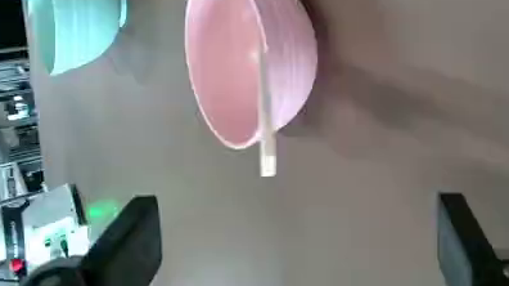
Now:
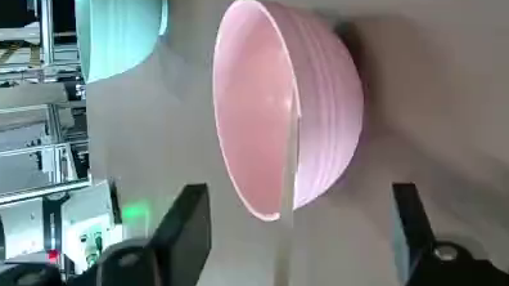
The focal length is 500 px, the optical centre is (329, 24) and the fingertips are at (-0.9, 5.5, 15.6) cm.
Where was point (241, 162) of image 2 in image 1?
[215, 110]
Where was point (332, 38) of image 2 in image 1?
out of view
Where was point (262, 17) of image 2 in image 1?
out of view
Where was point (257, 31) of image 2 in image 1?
out of view
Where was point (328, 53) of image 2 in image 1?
[286, 4]
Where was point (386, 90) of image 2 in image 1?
[337, 35]
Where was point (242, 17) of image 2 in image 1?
out of view
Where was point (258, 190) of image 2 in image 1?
[234, 127]
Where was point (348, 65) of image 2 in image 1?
[304, 16]
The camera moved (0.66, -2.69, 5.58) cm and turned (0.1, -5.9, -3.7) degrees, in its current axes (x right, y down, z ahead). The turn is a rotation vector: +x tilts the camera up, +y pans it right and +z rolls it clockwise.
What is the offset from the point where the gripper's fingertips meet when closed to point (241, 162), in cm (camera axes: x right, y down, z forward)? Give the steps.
Same point in image 1: (215, 110)
Lens distortion: small
Without the rotation = (215, 110) rotated by (-0.1, 5.9, 3.7) degrees = (263, 104)
Shift in y = 104 - 162 = -58 px
Pixels from centre = 104 - 24 = 80 px
Depth = (focal length × move down - pixels from centre × move ahead) / shift = (500 × (-2.69) - 80 × 5.58) / (-58) = (-1345 - 446.4) / (-58) = -1791.4 / (-58) = 30.9 cm
Right of the camera = (x - centre x) × depth / focal length = (241 - 329) × 30.9 / 500 = -5.4 cm
Down from the camera = (y - centre y) × depth / focal length = (162 - 24) × 30.9 / 500 = 8.5 cm
Offset = (right, down, depth) - fingertips = (-5.4, 8.5, 30.9) - (-0.9, 5.5, 15.6) = (-4.5, 3.0, 15.3) cm
Between the fingers? no
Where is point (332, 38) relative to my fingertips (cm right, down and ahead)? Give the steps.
Same point in image 1: out of view, so can't triangulate
Estimated depth ≈ 25.9 cm
Right of the camera = (x - centre x) × depth / focal length = (332 - 329) × 25.9 / 500 = 0.2 cm
Down from the camera = (y - centre y) × depth / focal length = (38 - 24) × 25.9 / 500 = 0.7 cm
Offset = (right, down, depth) - fingertips = (0.2, 0.7, 25.9) - (-0.9, 5.5, 15.6) = (1.1, -4.8, 10.3) cm
Between the fingers? no
